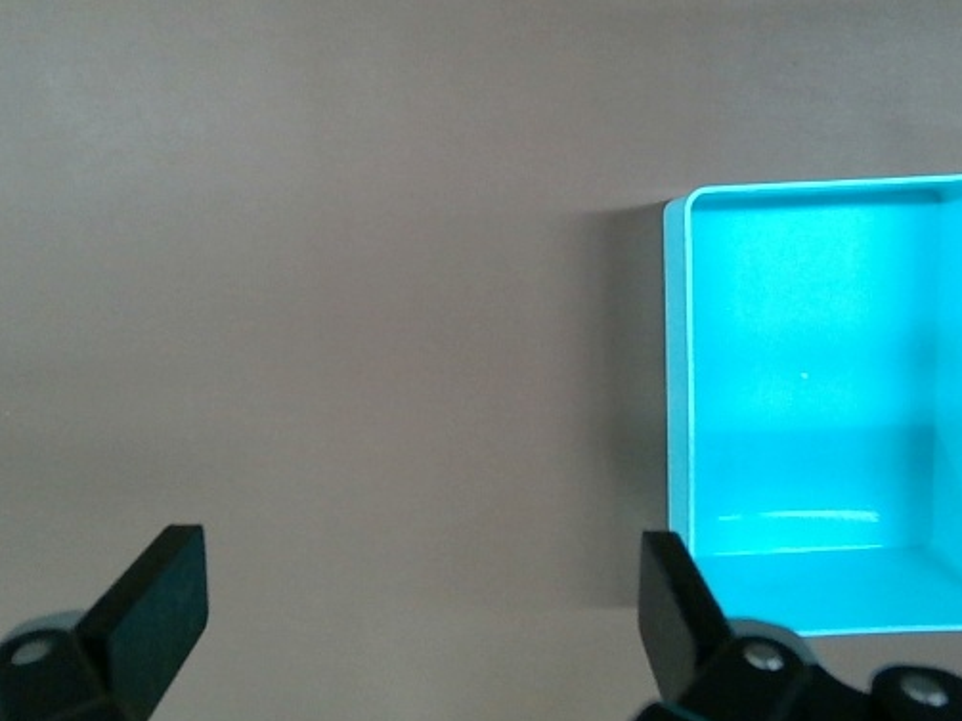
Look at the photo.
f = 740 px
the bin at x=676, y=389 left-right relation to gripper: right
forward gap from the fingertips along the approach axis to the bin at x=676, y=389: 40.0 centimetres
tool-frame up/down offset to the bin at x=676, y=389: down: 7.6 centimetres
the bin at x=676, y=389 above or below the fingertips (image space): above
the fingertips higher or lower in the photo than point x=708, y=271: lower
